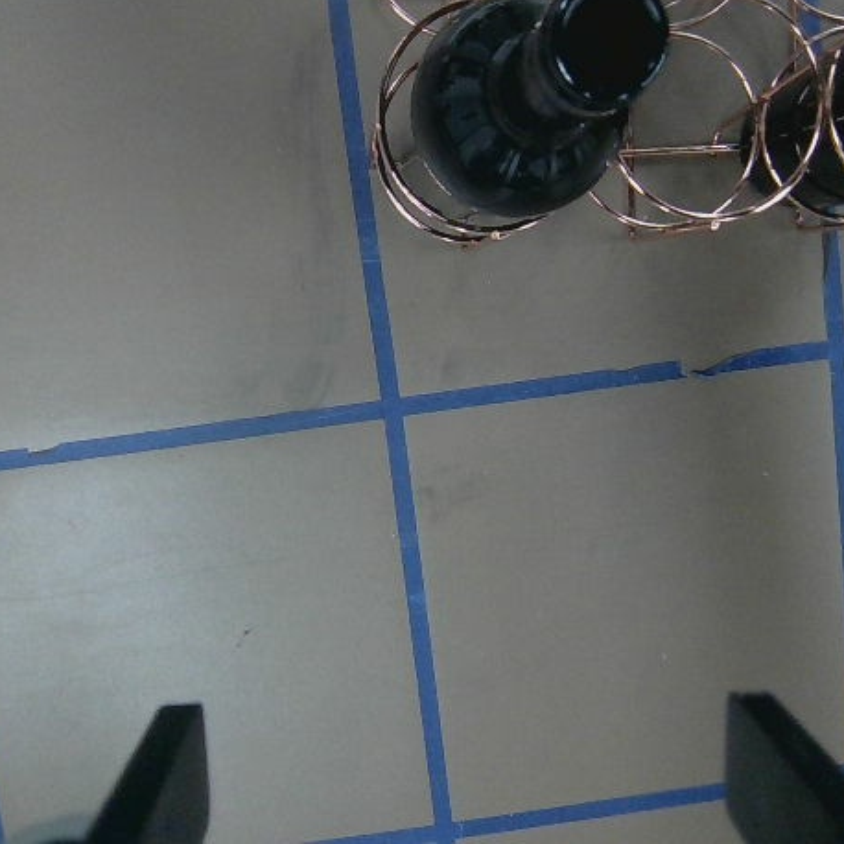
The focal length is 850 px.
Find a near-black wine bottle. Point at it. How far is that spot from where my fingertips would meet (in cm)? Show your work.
Where the fingertips would meet: at (461, 716), depth ~ 16.0 cm
Near-black wine bottle: at (529, 80), depth ~ 20.7 cm
Ahead = object depth - fingertip depth = 20.7 - 16.0 = 4.7 cm
Right of the fingertips ~ 2.0 cm
Down from the fingertips ~ -13.7 cm
Total distance = sqrt(ahead**2 + right**2 + down**2) = sqrt(4.7**2 + 2.0**2 + (-13.7)**2) = 14.6 cm
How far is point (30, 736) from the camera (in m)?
0.458
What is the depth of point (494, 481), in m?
0.452
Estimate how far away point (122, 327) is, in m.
0.436
